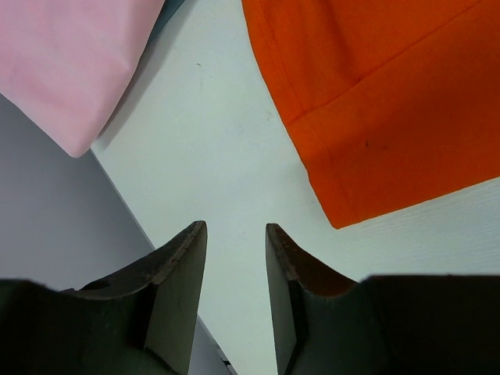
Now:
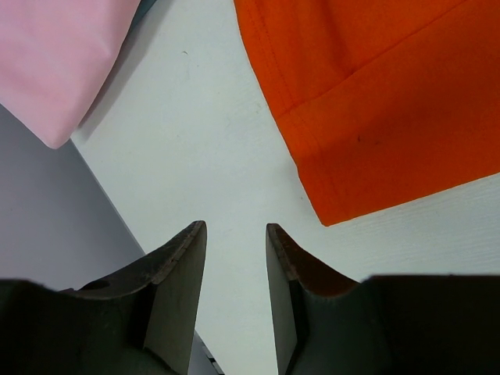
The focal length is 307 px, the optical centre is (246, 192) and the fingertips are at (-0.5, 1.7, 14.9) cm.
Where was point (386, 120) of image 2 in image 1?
[393, 125]
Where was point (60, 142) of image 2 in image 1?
[81, 151]
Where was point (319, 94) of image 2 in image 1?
[328, 101]
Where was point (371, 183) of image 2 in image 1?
[380, 186]
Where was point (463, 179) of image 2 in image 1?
[470, 181]
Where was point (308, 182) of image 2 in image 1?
[319, 186]
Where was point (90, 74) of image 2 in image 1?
[109, 88]
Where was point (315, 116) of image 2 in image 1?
[324, 123]
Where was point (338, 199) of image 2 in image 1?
[348, 202]
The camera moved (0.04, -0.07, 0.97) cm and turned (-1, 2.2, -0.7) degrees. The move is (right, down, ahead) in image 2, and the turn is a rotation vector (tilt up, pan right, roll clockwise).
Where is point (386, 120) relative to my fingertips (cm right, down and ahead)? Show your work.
Same point in image 1: (393, 125)
Lens distortion: small
Corrected for the turn = (393, 125) rotated by (1, -2.2, 0.7) degrees = (380, 122)
Shift in x = 380 - 386 = -6 px, too small to triangulate
Estimated depth: about 19.5 cm
Right of the camera = (x - centre x) * depth / focal length = (386 - 246) * 19.5 / 307 = 8.9 cm
Down from the camera = (y - centre y) * depth / focal length = (120 - 192) * 19.5 / 307 = -4.6 cm
From the fingertips = (right, down, depth) - fingertips = (8.9, -4.6, 19.5) - (-0.5, 1.7, 14.9) = (9.4, -6.3, 4.6) cm
Between the fingers? no
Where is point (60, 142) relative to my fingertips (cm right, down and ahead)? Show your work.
Same point in image 1: (81, 151)
Lens distortion: small
Corrected for the turn = (81, 151) rotated by (1, -2.2, 0.7) degrees = (66, 142)
Shift in x = 66 - 60 = 6 px, too small to triangulate
Estimated depth: about 30.7 cm
Right of the camera: about -18.9 cm
Down from the camera: about -5.1 cm
From the fingertips = (right, down, depth) - fingertips = (-18.9, -5.1, 30.7) - (-0.5, 1.7, 14.9) = (-18.4, -6.8, 15.8) cm
Between the fingers? no
